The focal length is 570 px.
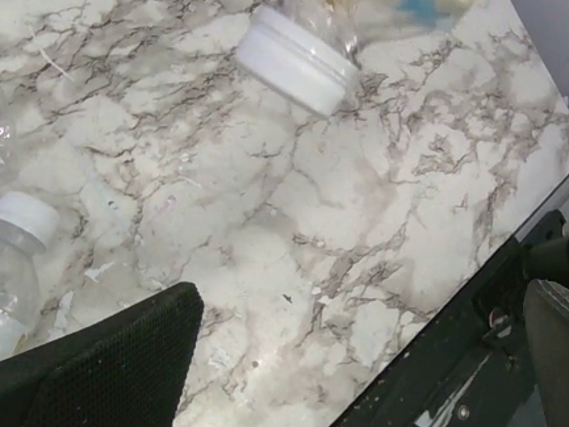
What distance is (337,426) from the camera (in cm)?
41.2

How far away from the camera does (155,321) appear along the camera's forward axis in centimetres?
12.6

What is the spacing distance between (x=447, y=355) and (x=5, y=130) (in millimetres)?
367

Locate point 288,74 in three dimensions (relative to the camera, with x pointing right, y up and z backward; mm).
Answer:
(1, 34, -142)

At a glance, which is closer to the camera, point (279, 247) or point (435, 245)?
point (279, 247)

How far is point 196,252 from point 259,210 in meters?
0.060

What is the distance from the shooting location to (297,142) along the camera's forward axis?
46.8 cm

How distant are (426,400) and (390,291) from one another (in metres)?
0.095

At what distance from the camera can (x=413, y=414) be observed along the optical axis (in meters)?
0.446

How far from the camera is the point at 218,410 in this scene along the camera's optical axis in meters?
0.374

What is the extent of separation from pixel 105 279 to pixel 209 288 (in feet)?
0.213

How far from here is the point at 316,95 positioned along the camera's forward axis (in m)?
0.143

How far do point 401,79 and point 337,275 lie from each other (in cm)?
22.2

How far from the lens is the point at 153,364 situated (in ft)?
0.412

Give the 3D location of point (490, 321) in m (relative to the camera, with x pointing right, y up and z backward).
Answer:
(0.195, -0.102, -0.514)

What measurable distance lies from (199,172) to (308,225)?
0.092 metres

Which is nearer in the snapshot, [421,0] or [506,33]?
[421,0]

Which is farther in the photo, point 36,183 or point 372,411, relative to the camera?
point 372,411

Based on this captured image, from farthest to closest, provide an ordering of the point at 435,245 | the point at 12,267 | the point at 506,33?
the point at 506,33 → the point at 435,245 → the point at 12,267

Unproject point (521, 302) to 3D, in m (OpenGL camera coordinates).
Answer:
(0.233, -0.089, -0.531)

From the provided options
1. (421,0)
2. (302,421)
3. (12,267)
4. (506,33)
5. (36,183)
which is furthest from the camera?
(506,33)

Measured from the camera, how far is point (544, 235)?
0.592 metres

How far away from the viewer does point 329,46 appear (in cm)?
14.0
